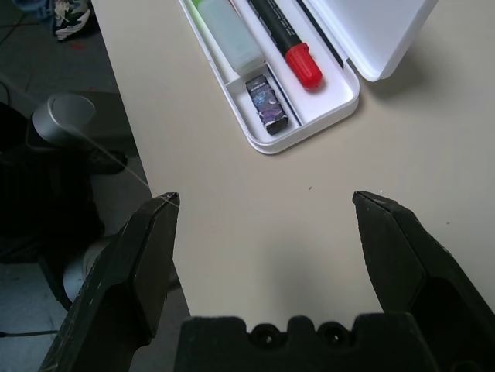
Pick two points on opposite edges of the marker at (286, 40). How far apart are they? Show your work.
Real span ≈ 1.6 cm
Opposite edges: (277, 46), (296, 34)
Apparent span = √((296 - 277)² + (46 - 34)²) = 22 px
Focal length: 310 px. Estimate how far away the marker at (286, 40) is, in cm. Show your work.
Distance = focal length · real span / apparent span = 310 · 1.6 / 22 = 22.5 cm
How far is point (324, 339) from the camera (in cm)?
6.1
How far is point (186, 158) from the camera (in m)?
0.24
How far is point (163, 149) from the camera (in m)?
0.25
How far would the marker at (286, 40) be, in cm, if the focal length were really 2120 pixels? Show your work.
Distance = focal length · real span / apparent span = 2120 · 1.6 / 22 = 154.2 cm
